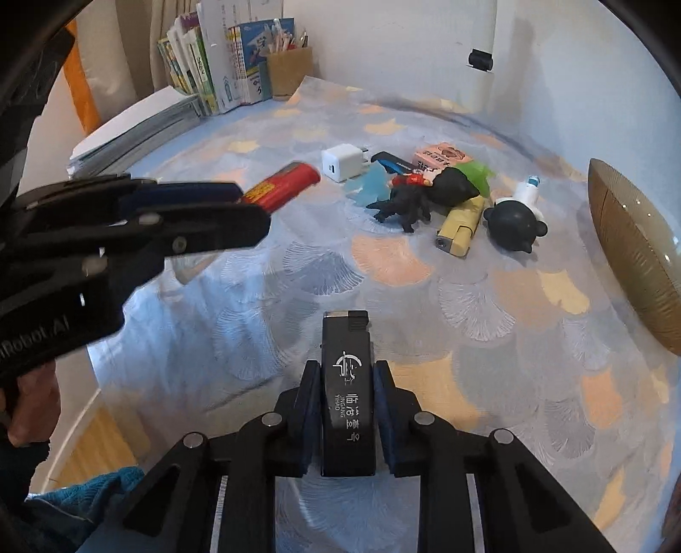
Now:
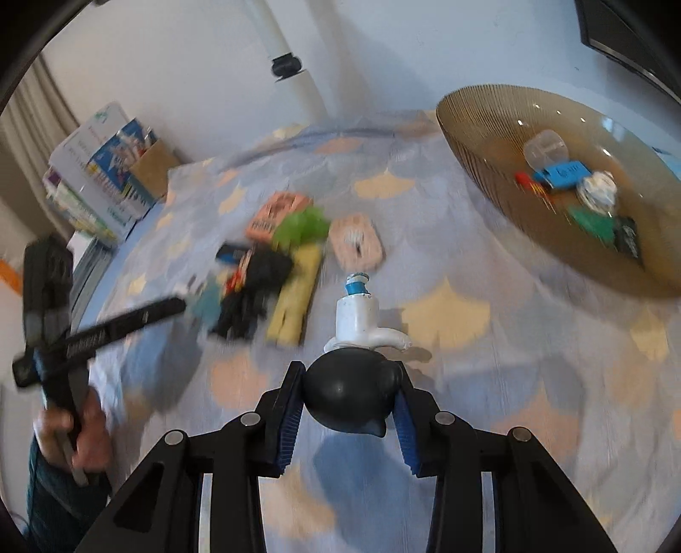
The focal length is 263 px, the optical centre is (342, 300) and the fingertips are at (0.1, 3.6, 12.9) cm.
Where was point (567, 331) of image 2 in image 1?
[623, 344]
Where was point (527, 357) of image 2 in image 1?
[602, 344]
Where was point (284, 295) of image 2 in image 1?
[456, 214]
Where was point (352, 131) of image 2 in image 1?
[503, 137]
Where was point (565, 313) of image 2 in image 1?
[623, 332]
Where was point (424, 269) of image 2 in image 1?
[552, 256]
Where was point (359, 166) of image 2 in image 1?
[505, 164]
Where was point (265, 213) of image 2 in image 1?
[437, 151]
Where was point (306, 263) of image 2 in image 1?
[476, 202]
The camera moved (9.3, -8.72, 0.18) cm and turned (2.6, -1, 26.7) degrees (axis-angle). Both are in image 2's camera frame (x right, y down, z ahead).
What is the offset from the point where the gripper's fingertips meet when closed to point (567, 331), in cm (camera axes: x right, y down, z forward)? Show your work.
Same point in image 1: (623, 344)
Lens distortion: too large to triangulate
Estimated depth ≈ 11.3 cm
Right of the camera ≈ 13.4 cm
Down from the camera ≈ 1.9 cm
From the fingertips = (right, down, depth) − fingertips = (13.4, 1.9, 11.3) − (0.1, 3.6, 12.9) = (13.3, -1.7, -1.6) cm
Would closing now pinch that exact spot? no
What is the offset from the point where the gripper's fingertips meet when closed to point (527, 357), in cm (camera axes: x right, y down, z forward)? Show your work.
Same point in image 1: (602, 344)
Lens distortion: too large to triangulate
Estimated depth ≈ 11.7 cm
Right of the camera ≈ 10.3 cm
Down from the camera ≈ 3.2 cm
From the fingertips = (right, down, depth) − fingertips = (10.3, 3.2, 11.7) − (0.1, 3.6, 12.9) = (10.2, -0.4, -1.2) cm
Would closing now pinch that exact spot? no
